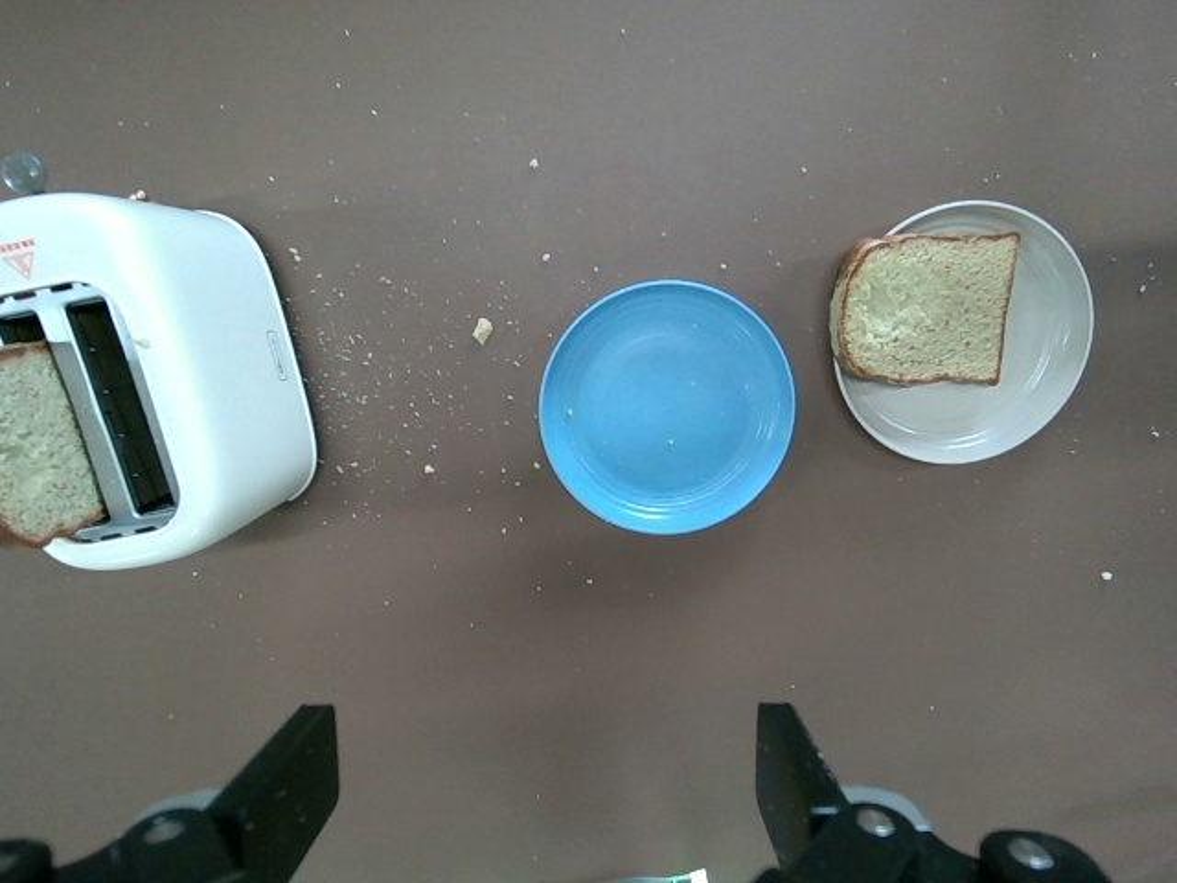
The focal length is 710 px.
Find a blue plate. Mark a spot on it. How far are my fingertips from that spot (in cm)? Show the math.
Where the fingertips would meet: pixel (550, 718), depth ≈ 16.4 cm
Blue plate: pixel (666, 405), depth ≈ 56.7 cm
Forward = object depth - fingertip depth = 56.7 - 16.4 = 40.3 cm
Right of the fingertips ≈ 6.7 cm
Down from the fingertips ≈ -9.7 cm
Distance = √(forward² + right² + down²) = √(40.3² + 6.7² + (-9.7)²) = 42.0 cm
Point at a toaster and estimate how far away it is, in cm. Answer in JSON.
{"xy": [182, 366], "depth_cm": 41.3}
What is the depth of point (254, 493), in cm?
47.2
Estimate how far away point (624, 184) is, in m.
0.537
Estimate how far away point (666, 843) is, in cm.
66.0
